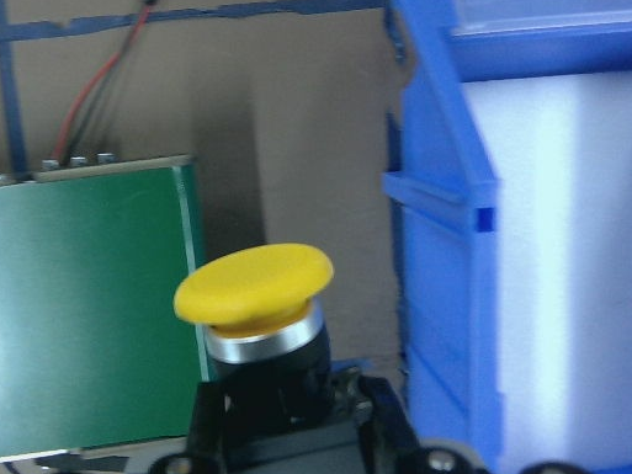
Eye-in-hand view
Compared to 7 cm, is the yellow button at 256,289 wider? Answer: no
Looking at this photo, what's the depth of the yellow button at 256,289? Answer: approx. 13.8 cm
